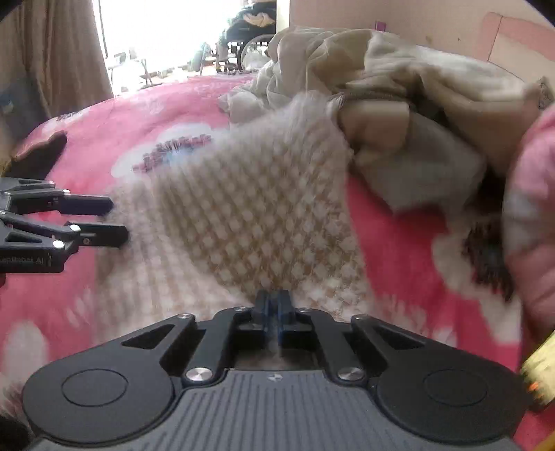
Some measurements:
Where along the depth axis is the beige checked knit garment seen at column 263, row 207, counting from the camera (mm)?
157 millimeters

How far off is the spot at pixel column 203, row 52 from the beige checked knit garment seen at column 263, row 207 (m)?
2.978 meters

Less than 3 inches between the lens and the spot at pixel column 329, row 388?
yes

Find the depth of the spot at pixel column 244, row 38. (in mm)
1509 millimeters

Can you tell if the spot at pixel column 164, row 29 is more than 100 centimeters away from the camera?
yes

